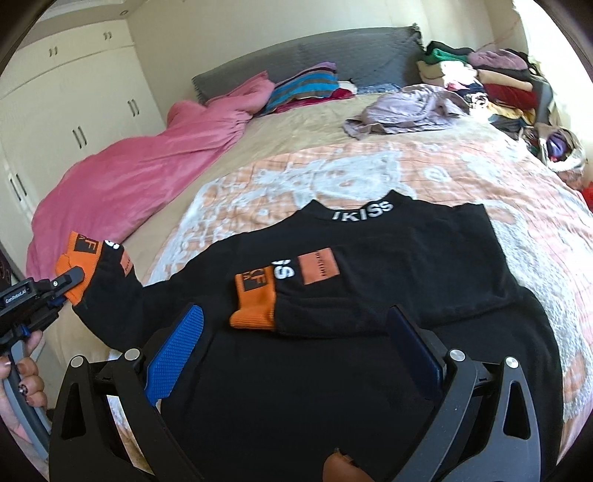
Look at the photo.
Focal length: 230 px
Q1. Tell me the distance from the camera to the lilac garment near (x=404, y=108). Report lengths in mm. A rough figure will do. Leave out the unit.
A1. 612

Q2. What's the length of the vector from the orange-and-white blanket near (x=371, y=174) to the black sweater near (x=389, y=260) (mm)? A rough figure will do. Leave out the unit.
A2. 240

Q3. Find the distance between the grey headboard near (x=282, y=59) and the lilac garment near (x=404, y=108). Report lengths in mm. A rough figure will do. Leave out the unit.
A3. 1505

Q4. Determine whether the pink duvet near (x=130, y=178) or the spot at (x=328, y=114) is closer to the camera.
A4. pink duvet near (x=130, y=178)

